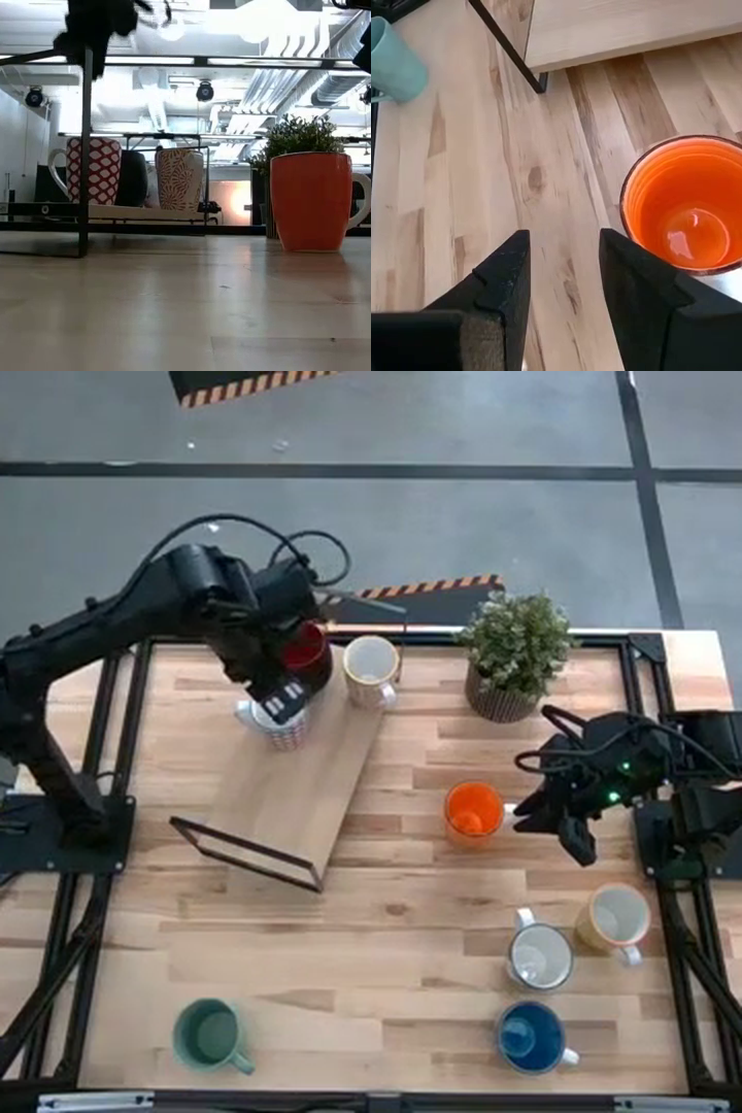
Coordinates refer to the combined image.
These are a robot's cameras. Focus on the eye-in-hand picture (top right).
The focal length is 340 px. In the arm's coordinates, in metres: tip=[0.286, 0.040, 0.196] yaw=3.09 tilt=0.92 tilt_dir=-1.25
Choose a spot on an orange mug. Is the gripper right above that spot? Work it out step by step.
Orange mug: at (699, 206)
Going straight down, the gripper lands at: (655, 312)
Gap right in the image ≈ 0.048 m
Gap up in the image ≈ 0.076 m
Image right, in the arm's axes = (cos(yaw), sin(yaw)) = (cos(3.09), sin(3.09)) = (-0.999, 0.052)
Image up, in the arm's axes = (-sin(yaw), cos(yaw)) = (-0.052, -0.999)
Move = gap right * image right + gap up * image up = 0.048 * (-0.999, 0.052) + 0.076 * (-0.052, -0.999) = (-0.052, -0.073) m
Target = tip + move = (0.286, 0.040) + (-0.052, -0.073) = (0.234, -0.033) m
Length of the move = sqrt((-0.052)^2 + (-0.073)^2) = 0.090 m
Lined up (within 0.02 m)? 0.090 >= 0.02, so no
